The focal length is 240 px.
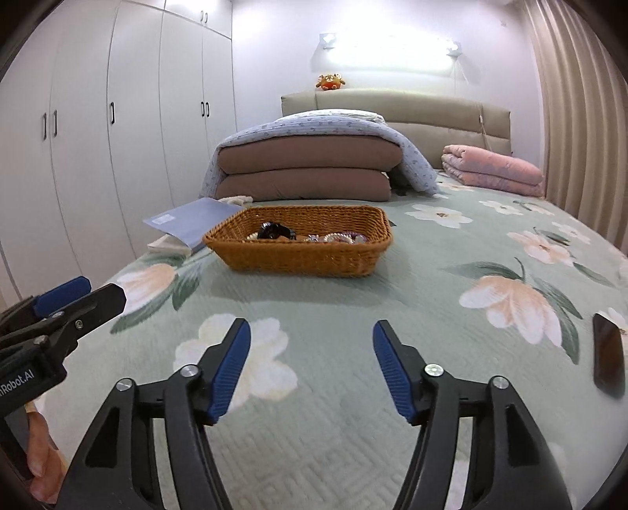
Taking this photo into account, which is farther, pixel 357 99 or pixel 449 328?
pixel 357 99

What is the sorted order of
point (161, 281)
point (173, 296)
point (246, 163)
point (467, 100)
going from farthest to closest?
point (467, 100) → point (246, 163) → point (161, 281) → point (173, 296)

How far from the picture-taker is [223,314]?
11.12 inches

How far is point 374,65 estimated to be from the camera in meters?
1.408

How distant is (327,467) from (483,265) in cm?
38.3

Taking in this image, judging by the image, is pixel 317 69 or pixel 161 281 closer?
pixel 161 281

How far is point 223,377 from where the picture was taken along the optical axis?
0.076 metres

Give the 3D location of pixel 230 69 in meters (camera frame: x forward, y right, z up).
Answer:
(1.563, -0.745, 1.726)

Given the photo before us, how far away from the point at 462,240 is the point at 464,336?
0.290m

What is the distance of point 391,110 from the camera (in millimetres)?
1420

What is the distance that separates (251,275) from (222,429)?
24.1 centimetres

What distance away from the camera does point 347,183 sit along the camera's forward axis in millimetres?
716

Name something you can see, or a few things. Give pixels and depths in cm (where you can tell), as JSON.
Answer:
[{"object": "jewelry", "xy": [314, 237]}, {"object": "wicker basket", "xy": [298, 257], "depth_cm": 32.7}, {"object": "bed", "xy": [451, 314], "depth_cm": 25.1}]

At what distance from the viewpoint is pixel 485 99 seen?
126.0 cm

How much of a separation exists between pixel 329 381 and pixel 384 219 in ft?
0.874

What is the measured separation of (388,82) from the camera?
1451mm

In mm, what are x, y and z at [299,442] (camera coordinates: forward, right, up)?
(143, -10, -135)

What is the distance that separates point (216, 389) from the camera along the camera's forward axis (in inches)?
2.68
